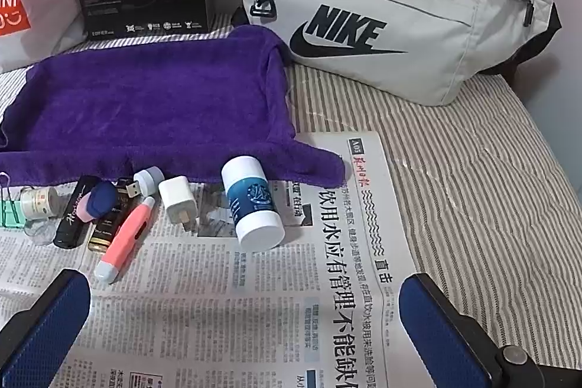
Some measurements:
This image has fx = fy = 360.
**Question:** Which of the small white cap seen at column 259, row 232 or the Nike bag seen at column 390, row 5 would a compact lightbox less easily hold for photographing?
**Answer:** the Nike bag

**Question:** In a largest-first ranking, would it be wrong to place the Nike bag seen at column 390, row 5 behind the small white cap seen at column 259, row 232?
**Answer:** yes

